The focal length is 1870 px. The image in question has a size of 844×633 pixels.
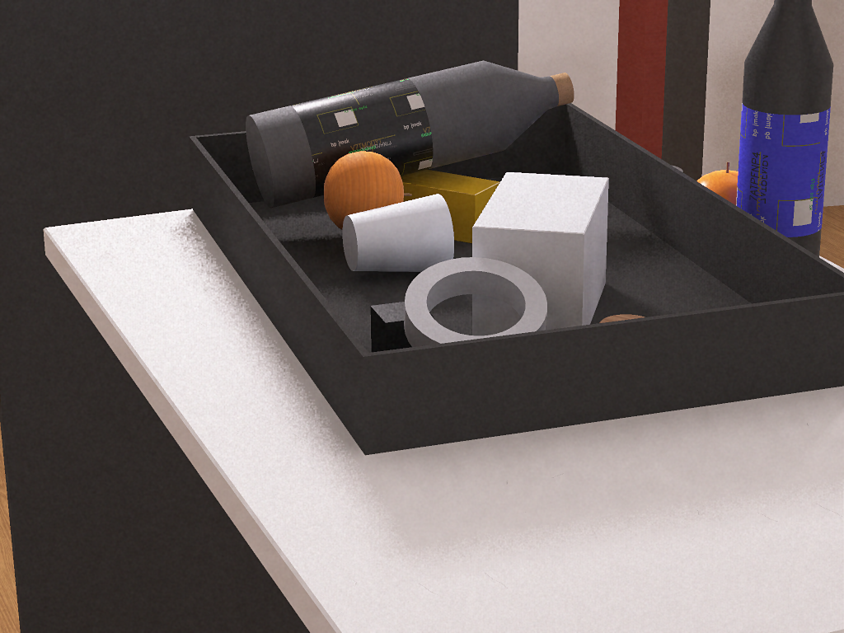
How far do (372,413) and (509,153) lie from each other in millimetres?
678

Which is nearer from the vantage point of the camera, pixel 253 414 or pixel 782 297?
pixel 253 414

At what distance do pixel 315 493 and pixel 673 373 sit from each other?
291 millimetres

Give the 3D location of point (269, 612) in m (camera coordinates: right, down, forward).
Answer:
(-0.195, 0.381, 2.401)

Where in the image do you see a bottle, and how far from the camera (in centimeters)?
[398,125], 171.8 centimeters

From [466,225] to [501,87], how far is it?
13.4 centimetres

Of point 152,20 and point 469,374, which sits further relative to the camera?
point 152,20

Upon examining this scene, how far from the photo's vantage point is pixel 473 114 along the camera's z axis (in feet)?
5.697

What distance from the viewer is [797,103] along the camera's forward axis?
1589mm

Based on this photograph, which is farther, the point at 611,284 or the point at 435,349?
the point at 611,284

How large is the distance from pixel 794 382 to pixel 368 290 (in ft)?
1.300

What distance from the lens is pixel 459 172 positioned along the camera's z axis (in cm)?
191.9

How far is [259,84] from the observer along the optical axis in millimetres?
2157

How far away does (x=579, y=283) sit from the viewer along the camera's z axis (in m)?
1.474

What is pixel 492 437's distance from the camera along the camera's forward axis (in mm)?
1343

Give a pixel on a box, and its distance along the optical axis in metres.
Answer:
(545, 246), 1.469 metres

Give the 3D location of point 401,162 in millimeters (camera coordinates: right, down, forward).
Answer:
(-19, -143, 1733)

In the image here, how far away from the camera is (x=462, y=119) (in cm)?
173.4

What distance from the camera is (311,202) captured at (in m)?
1.859
